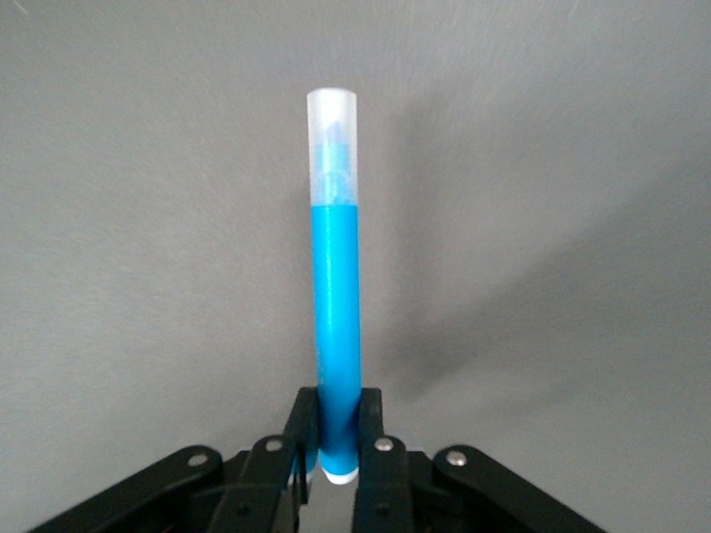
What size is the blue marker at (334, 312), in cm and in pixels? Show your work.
Real size ≈ 13.3 cm
Endpoints: (331, 89), (338, 483)
Apparent size = √((338 - 331)² + (483 - 89)²) = 394 px
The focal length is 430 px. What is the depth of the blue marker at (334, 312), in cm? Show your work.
Distance = focal length · real size / apparent size = 430 · 13.3 / 394 = 14.5 cm
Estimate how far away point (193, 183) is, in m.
0.193
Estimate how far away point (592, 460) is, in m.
0.210
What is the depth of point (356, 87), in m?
0.185
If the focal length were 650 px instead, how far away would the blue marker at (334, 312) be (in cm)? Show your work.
Distance = focal length · real size / apparent size = 650 · 13.3 / 394 = 21.9 cm
